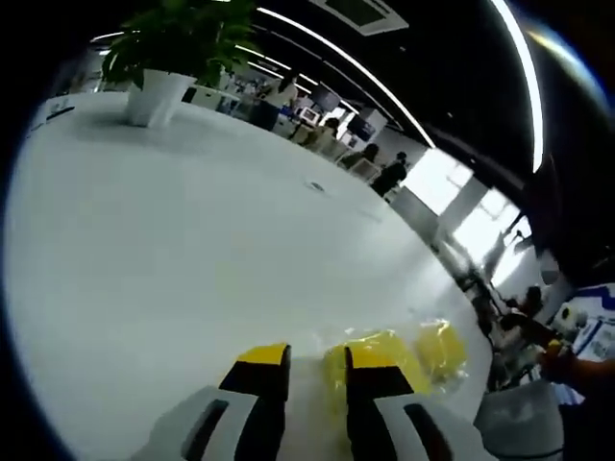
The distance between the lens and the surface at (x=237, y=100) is 2200 millimeters.
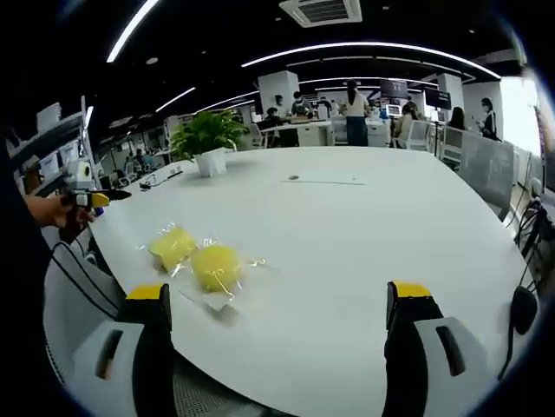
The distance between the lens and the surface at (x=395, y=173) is 572 millimeters.
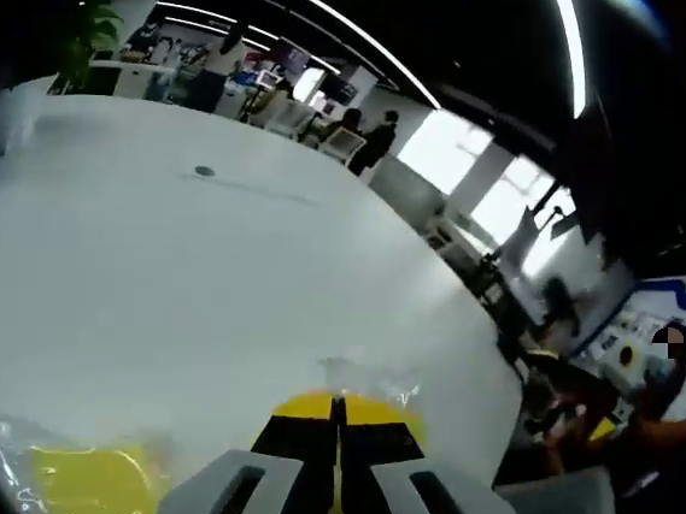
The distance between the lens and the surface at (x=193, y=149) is 414 millimeters.
